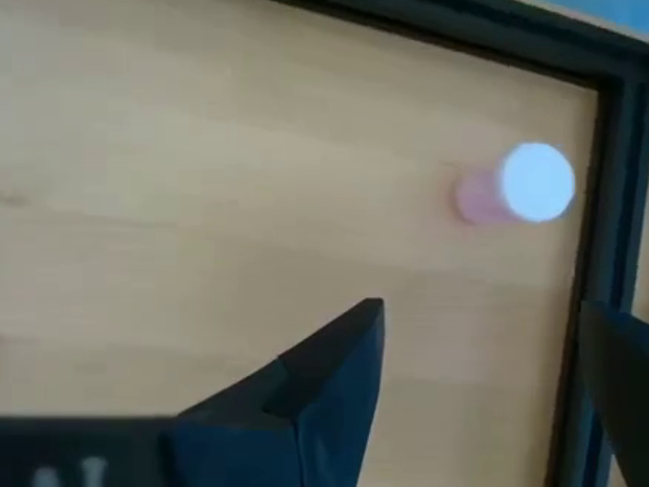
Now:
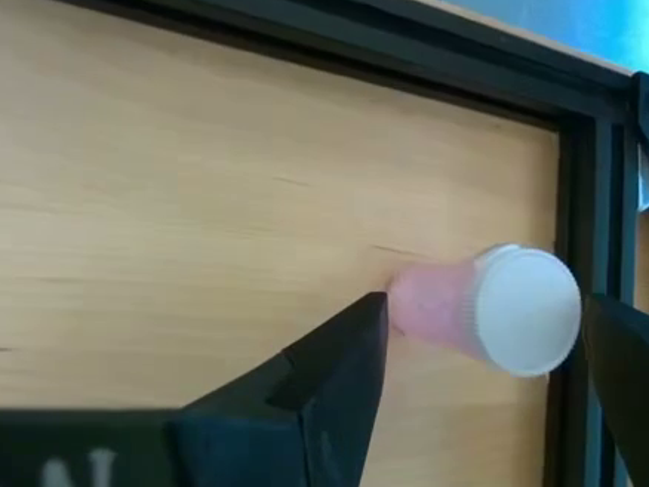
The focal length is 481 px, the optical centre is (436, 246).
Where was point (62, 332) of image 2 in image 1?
[259, 199]
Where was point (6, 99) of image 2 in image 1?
[235, 60]
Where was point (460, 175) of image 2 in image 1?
[514, 120]
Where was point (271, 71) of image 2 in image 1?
[385, 42]
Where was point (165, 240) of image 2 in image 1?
[316, 150]
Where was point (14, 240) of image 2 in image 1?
[236, 143]
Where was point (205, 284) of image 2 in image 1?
[337, 180]
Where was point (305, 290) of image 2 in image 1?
[399, 190]
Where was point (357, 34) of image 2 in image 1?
[444, 16]
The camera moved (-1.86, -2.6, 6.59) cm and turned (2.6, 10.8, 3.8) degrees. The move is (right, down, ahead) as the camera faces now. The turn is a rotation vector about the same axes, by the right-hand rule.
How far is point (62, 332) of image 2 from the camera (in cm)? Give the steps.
In image 1: (259, 199)
Lens distortion: small
Without the rotation = (259, 199) rotated by (-2.6, -10.8, -3.8) degrees = (145, 234)
Disparity in y = 234 - 332 = -98 px
Pixels from centre = 234 - 246 = -12 px
Depth = (focal length * move down - pixels from centre * move ahead) / disparity = (481 * (-2.6) - (-12) * 6.59) / (-98) = (-1250.6 - (-79.08)) / (-98) = -1171.52 / (-98) = 12.0 cm
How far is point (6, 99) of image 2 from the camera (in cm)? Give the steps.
In image 1: (235, 60)
Lens distortion: too large to triangulate
Depth by eye ~ 11.7 cm
